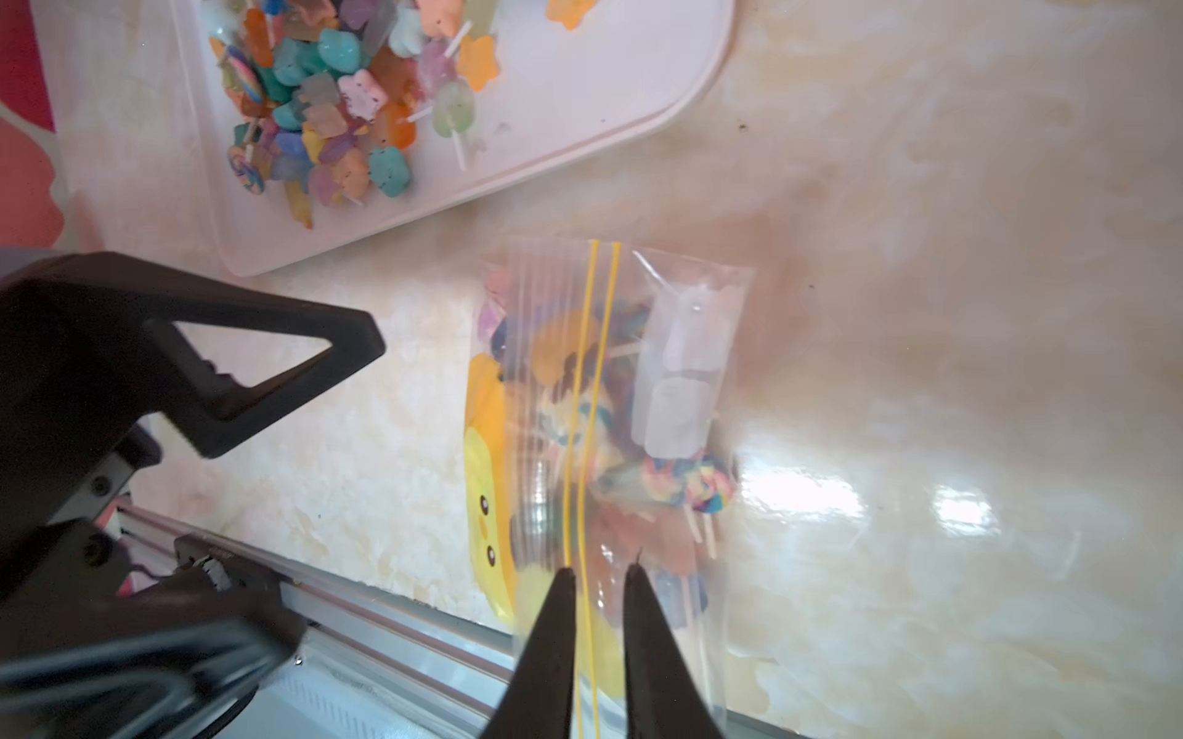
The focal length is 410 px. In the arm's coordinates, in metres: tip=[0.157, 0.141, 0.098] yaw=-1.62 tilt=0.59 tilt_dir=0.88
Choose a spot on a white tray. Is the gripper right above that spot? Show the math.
White tray: at (593, 85)
Going straight down, the gripper lands at: (683, 480)
Offset right in the image: about -0.047 m
Offset up in the image: about 0.144 m
Image right, in the arm's axes = (cos(yaw), sin(yaw)) = (cos(-1.62), sin(-1.62)) = (-0.049, -0.999)
Image up, in the arm's axes = (-sin(yaw), cos(yaw)) = (0.999, -0.049)
Move = offset right * image right + offset up * image up = -0.047 * (-0.049, -0.999) + 0.144 * (0.999, -0.049) = (0.146, 0.040) m
Target = tip + move = (0.157, 0.141) + (0.146, 0.040) = (0.303, 0.181) m
Length of the move = sqrt(0.146^2 + 0.040^2) = 0.151 m
Lined up (within 0.02 m)? 0.151 >= 0.02, so no
